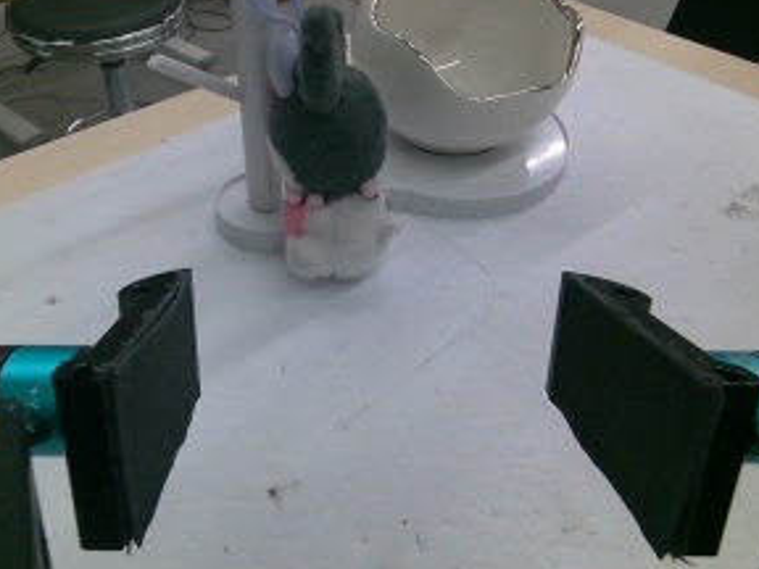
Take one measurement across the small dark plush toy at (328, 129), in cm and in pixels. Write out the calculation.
Real size ≈ 12.4 cm
Endpoints: (312, 9), (349, 276)
Size in pixels = sqrt((349 - 312)^2 + (276 - 9)^2) = 270 px
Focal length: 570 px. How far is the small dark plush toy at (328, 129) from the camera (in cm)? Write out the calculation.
Depth = focal length * real size / size in pixels = 570 * 12.4 / 270 = 26.2 cm
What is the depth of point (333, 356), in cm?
27.1
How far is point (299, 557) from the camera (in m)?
0.21
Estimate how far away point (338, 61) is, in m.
0.23
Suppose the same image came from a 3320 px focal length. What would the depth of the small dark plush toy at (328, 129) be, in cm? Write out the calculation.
Depth = focal length * real size / size in pixels = 3320 * 12.4 / 270 = 152.5 cm
